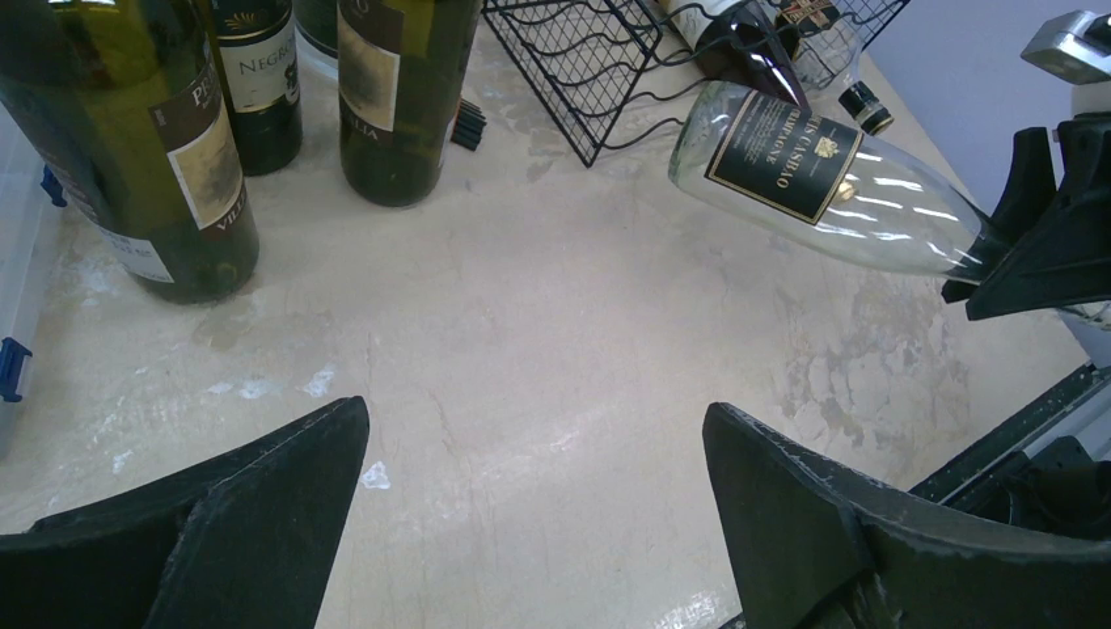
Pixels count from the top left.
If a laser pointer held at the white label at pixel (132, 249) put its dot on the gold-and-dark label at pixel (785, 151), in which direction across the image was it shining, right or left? Right
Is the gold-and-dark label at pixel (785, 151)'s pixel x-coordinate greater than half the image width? Yes
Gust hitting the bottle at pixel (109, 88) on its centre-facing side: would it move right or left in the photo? Left
